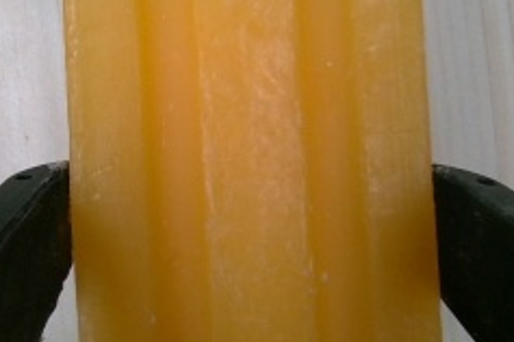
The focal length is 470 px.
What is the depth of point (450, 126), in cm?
17.6
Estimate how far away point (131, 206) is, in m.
0.090
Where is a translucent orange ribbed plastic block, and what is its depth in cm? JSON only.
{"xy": [254, 230], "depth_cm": 8.9}
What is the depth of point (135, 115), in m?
0.091
